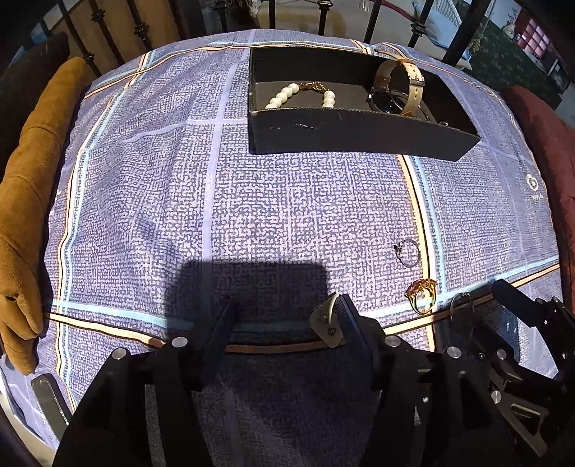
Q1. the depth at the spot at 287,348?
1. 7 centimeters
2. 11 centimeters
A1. 2. 11 centimeters

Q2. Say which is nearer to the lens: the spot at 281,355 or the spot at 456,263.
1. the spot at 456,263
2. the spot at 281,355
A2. 2. the spot at 281,355

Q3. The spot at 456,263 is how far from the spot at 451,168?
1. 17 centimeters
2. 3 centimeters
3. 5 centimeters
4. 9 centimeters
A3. 4. 9 centimeters

